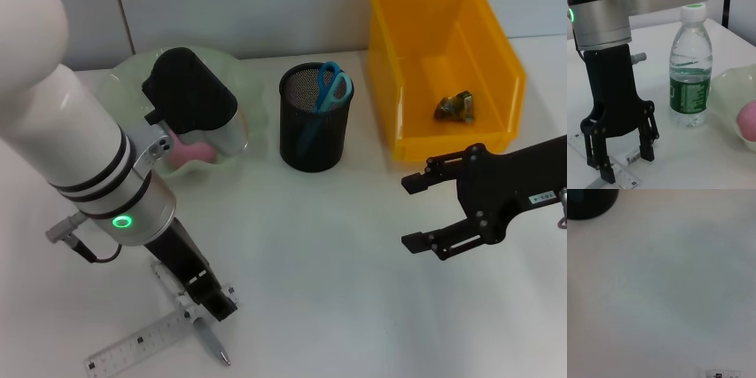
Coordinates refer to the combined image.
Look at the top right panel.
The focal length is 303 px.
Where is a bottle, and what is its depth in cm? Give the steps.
Position in the image: (689, 75)
Edge pixels: (669, 65), (712, 65)
Size in pixels = 712 − 669 = 43 px
Actual size ≈ 5.8 cm
Depth = focal length × actual size ÷ size in pixels = 303 × 5.8 ÷ 43 = 40.9 cm
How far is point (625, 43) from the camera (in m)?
0.305
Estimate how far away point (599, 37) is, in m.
0.293
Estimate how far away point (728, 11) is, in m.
0.832
